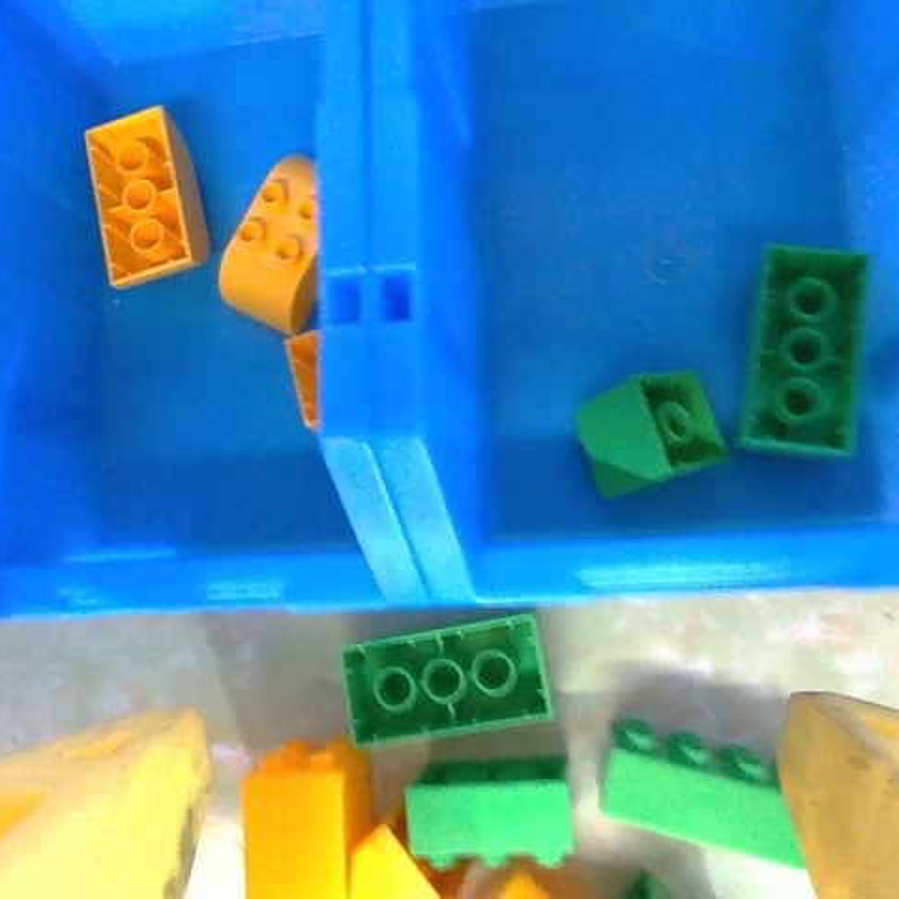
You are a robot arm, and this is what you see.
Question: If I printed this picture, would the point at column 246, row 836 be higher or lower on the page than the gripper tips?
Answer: Lower

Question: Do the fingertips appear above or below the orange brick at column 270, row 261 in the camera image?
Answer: Below

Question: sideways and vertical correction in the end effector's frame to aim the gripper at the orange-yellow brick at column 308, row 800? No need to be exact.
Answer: Left: 0.05 metres, down: 0.12 metres

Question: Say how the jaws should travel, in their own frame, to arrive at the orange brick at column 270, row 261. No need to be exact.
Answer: Left: 0.08 metres, up: 0.03 metres, forward: 0.19 metres

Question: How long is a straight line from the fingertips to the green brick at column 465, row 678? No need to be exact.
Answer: 0.14 metres

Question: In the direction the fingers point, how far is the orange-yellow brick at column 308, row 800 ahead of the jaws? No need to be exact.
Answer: 0.09 metres

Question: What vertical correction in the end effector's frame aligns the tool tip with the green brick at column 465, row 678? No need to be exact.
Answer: Down: 0.09 metres

